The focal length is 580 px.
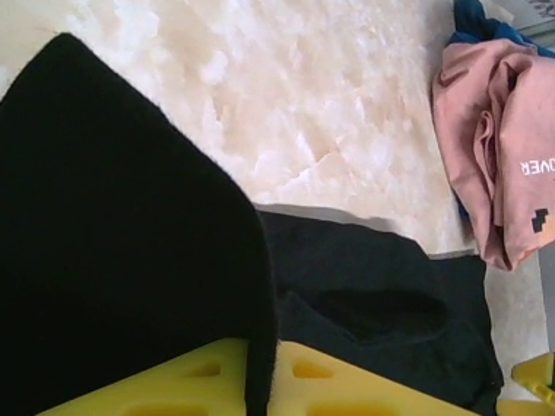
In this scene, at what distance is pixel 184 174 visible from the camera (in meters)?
0.094

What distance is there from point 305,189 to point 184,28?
13.2 cm

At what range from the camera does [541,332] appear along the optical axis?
29.28 inches

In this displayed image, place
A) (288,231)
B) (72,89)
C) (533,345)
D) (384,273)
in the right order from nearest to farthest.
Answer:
(72,89) < (288,231) < (384,273) < (533,345)

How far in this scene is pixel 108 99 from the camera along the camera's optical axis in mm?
97

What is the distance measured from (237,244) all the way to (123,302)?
0.117 ft

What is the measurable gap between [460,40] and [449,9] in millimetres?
55

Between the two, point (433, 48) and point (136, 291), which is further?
point (433, 48)

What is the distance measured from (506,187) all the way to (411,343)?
0.198 meters

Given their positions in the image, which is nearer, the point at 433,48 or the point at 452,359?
the point at 452,359

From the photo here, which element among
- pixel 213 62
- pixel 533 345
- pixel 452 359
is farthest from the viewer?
pixel 533 345

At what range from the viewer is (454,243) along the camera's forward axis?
56.1 cm

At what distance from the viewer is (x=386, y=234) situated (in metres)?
0.434

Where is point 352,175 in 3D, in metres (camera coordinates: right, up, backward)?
(0.055, 0.024, -0.426)

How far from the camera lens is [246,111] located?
0.338 meters

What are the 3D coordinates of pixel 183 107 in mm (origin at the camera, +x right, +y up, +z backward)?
(-50, 53, -299)

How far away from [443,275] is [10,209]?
0.452 meters

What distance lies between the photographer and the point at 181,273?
0.335 ft

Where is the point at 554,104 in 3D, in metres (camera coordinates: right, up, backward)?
(0.271, 0.102, -0.565)

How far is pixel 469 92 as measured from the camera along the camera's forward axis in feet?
1.775

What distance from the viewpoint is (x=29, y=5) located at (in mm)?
234

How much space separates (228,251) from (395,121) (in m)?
0.418

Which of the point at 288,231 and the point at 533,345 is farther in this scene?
the point at 533,345
